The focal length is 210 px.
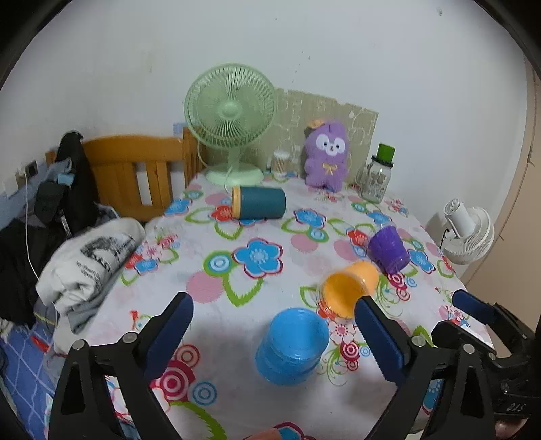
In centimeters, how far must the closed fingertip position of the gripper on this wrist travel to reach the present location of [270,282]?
17.9

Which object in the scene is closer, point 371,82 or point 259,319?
point 259,319

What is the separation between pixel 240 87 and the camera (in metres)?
0.37

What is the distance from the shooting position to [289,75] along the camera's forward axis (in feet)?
1.64

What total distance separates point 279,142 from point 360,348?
2.039ft

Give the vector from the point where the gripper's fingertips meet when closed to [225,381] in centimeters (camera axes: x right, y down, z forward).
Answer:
(-5.0, 12.1, 4.9)

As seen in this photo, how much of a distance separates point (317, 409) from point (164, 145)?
0.77 metres

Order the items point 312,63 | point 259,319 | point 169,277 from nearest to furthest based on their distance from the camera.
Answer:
point 259,319 < point 169,277 < point 312,63

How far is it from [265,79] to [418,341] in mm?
506

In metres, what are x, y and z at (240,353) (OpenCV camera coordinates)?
(-0.036, 0.135, 0.211)

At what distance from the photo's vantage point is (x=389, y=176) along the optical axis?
1.785ft

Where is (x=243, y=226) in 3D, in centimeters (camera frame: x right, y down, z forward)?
(-5.7, -2.0, 41.2)

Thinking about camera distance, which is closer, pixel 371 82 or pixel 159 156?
pixel 371 82

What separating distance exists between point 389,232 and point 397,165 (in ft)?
1.59

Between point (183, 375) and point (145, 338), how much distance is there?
0.529 feet

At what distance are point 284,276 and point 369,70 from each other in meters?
0.68

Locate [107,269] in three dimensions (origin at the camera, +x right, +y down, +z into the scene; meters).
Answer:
(-0.383, 0.077, 0.367)

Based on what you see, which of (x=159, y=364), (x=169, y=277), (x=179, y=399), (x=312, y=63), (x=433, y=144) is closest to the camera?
(x=159, y=364)

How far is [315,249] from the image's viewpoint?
379mm

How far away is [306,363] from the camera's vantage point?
0.15 metres

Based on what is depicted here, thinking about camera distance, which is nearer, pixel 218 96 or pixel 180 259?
pixel 180 259

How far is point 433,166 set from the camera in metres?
0.64

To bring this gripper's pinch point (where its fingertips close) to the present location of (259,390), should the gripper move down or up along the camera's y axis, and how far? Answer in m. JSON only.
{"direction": "down", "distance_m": 0.129}

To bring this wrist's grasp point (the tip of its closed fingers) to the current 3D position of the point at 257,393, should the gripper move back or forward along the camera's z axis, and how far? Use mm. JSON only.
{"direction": "forward", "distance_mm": 44}

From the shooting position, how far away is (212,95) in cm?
37.0

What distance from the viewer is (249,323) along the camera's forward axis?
24.5 centimetres

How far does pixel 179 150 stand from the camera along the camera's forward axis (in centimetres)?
60.3
